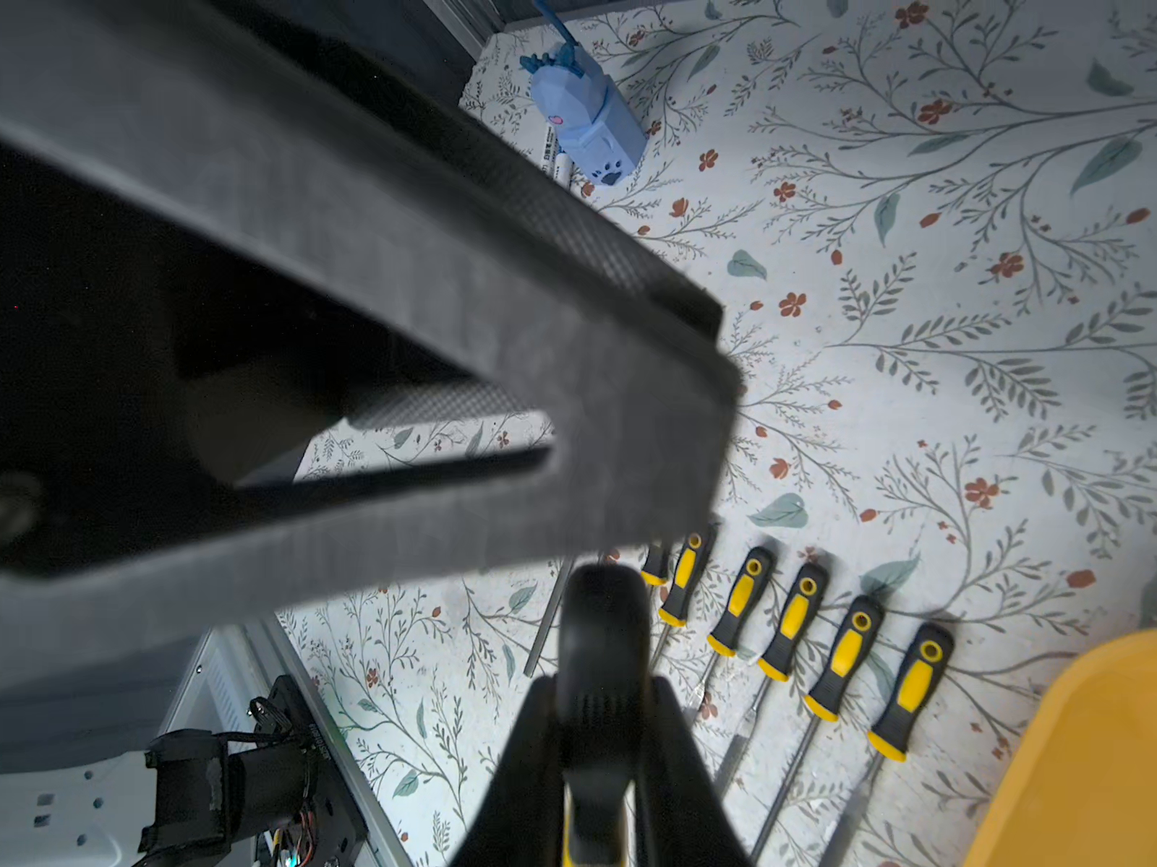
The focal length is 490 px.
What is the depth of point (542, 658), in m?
0.353
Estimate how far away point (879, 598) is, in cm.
25.3
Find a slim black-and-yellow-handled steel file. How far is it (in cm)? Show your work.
Position in the image: (933, 645)
Endpoints: (883, 755), (941, 626)
Size in pixels = √((941 − 883)² + (755 − 626)²) = 141 px
Actual size ≈ 6.3 cm
Depth = focal length × actual size ÷ size in pixels = 490 × 6.3 ÷ 141 = 21.9 cm
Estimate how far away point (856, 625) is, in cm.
24.3
